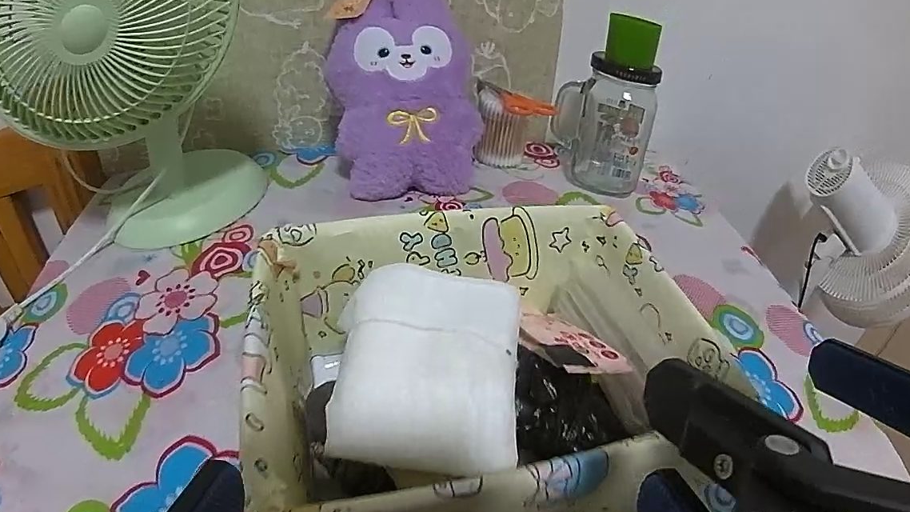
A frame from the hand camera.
Does the purple plush bunny fall short of being as close to the camera as the green desk fan?

Yes.

Once the image is turned upside down by a half-turn rotation, is the green desk fan on the left or right of the pink packet @ x=580, y=344?

Right.

The green desk fan would linger in the frame longest under a pan in which direction, right or left?

Left.

A rope from the camera is just long enough to reach the pink packet @ x=580, y=344. Would it reach the purple plush bunny too?

No.

If this photo were mirrored left-to-right, would the pink packet @ x=580, y=344 then appear to the left of the purple plush bunny?

Yes.

